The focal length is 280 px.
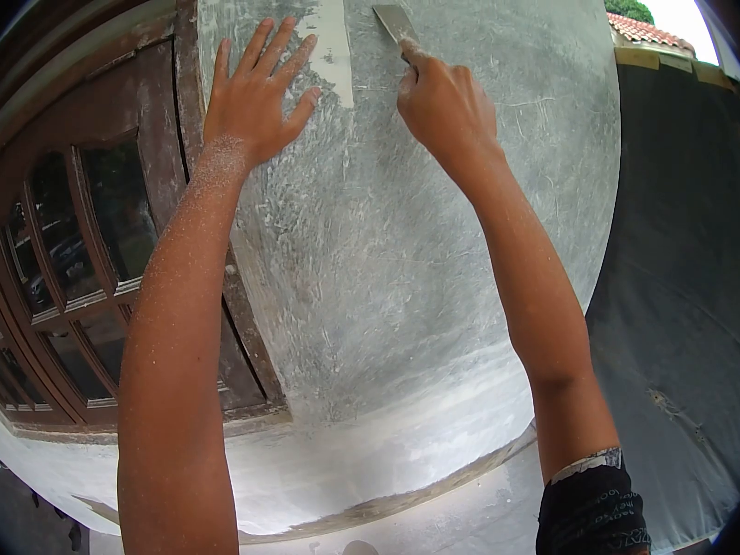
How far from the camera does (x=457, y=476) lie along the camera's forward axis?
3.463 ft

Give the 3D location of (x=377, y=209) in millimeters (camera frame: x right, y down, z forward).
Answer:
(9, -86, 352)

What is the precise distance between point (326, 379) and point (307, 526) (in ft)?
3.426

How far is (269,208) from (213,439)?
0.247 metres

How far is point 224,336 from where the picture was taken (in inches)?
15.43

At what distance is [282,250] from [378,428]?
46.6 cm

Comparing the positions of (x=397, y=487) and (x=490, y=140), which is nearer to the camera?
(x=490, y=140)

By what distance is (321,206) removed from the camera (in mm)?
326

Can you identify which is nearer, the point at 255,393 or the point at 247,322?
the point at 247,322

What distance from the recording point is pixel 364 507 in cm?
90.7

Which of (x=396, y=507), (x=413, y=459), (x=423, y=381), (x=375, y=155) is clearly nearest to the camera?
(x=375, y=155)

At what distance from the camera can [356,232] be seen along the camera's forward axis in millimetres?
358

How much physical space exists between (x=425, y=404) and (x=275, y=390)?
33.3 centimetres

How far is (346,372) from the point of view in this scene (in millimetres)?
459

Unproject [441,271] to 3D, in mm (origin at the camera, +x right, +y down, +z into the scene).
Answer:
(111, -10, 433)

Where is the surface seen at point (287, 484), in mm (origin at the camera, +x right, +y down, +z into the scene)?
(-223, 570, 605)

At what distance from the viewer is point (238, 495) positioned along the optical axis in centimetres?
57.1

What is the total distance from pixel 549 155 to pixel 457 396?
1.862 ft

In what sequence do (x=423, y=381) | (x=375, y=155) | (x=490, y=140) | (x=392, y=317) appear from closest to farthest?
1. (x=490, y=140)
2. (x=375, y=155)
3. (x=392, y=317)
4. (x=423, y=381)

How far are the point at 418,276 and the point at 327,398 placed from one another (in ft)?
0.890

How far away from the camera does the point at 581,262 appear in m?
0.589

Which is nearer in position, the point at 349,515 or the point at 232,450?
the point at 232,450

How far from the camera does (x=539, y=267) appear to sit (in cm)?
20.7
